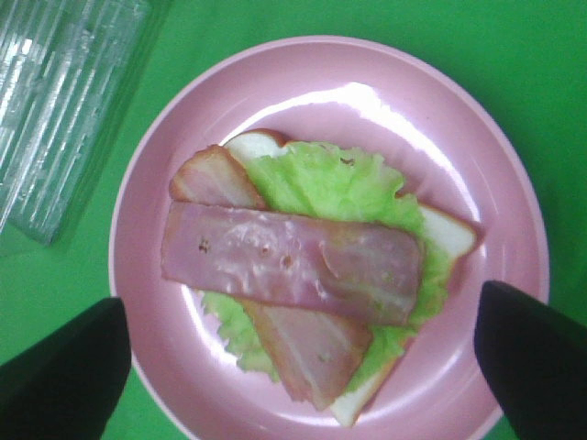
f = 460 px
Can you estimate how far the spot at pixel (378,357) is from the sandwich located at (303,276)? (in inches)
~1.9 in.
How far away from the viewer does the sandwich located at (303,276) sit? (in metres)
~0.203 m.
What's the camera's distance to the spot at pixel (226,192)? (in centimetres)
~22.9 cm.
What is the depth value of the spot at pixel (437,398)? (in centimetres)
~21.4 cm.
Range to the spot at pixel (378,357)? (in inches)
~7.9 in.
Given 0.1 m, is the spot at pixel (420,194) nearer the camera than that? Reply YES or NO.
NO.
